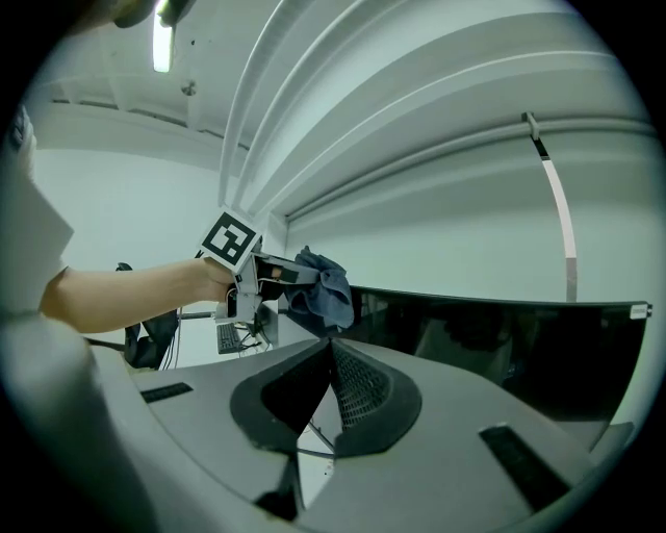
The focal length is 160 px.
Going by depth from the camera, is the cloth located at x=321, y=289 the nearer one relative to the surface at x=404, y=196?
Yes

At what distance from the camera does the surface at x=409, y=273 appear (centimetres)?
It's about 56.5 centimetres away.

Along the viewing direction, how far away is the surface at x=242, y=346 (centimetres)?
Somewhere near 82.6 centimetres.

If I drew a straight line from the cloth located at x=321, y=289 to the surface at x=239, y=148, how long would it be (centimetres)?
Roughly 301.9 centimetres in a straight line.

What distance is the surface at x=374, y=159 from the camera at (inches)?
Roughly 26.1 inches from the viewpoint.

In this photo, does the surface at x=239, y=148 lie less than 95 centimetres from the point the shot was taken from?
No

